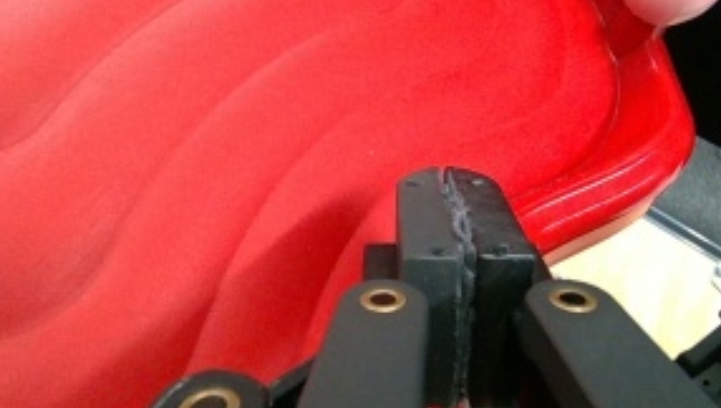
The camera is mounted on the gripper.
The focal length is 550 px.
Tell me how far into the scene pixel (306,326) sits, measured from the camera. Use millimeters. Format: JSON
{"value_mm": 102}
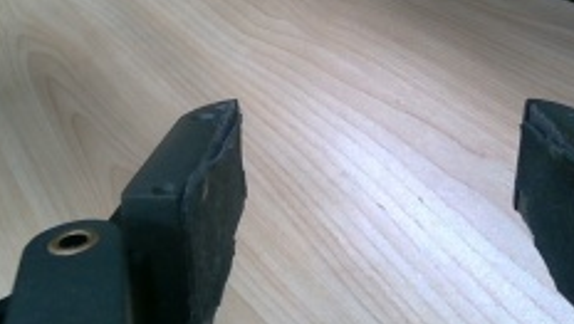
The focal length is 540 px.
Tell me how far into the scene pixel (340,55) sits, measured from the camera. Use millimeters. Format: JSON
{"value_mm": 293}
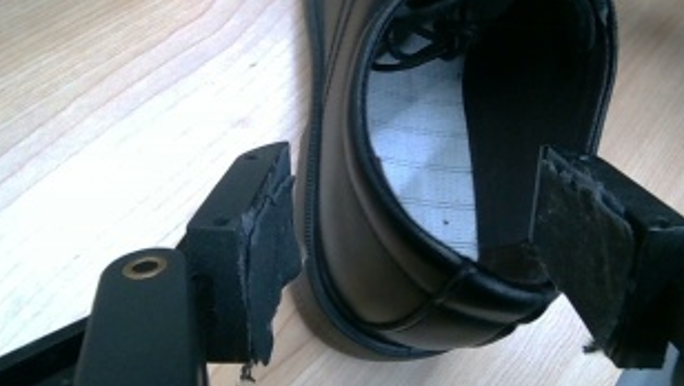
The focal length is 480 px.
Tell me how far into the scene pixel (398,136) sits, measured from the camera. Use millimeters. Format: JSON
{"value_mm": 223}
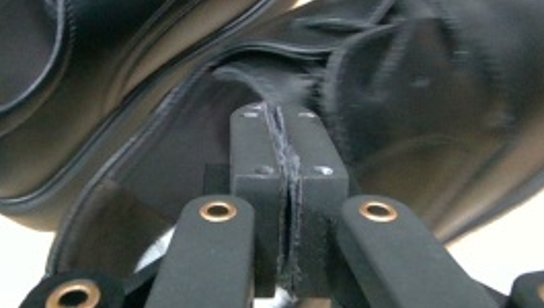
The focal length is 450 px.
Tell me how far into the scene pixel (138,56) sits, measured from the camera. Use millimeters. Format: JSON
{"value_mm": 200}
